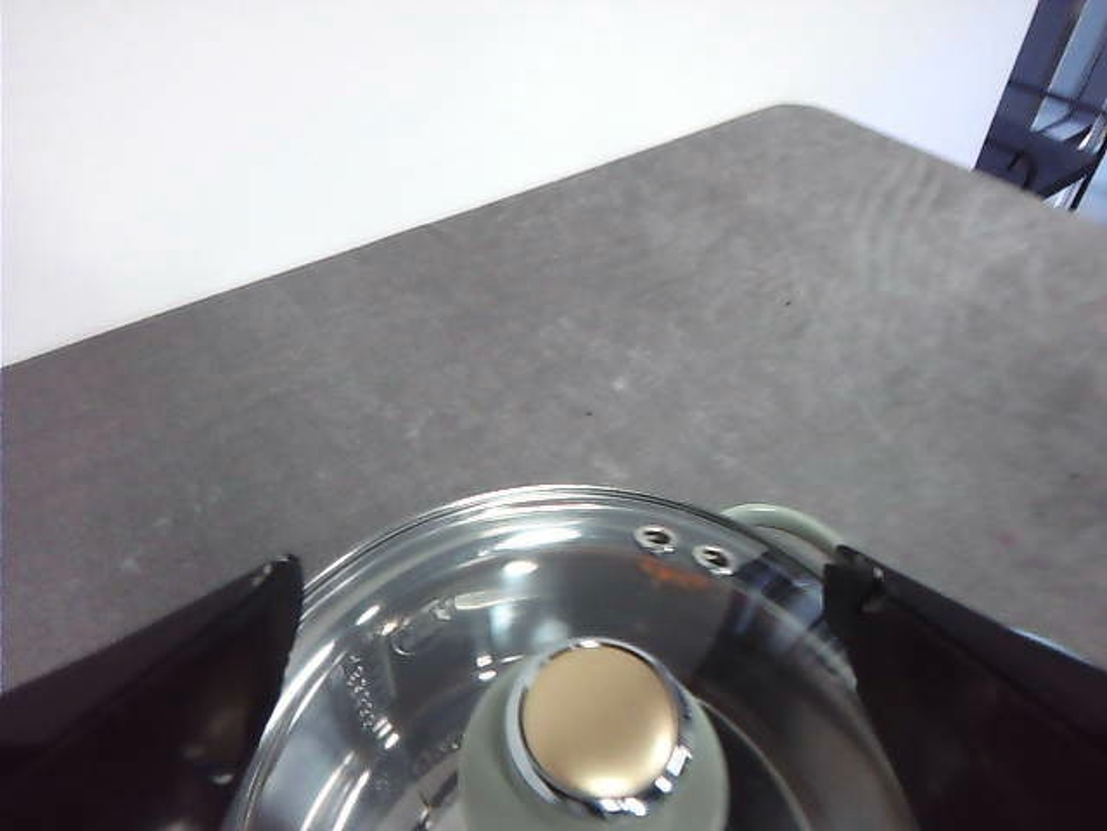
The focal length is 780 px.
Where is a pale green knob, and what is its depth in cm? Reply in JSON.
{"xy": [597, 726], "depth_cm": 19.8}
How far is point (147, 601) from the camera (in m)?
0.442
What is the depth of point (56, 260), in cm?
56.2
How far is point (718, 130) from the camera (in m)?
0.940
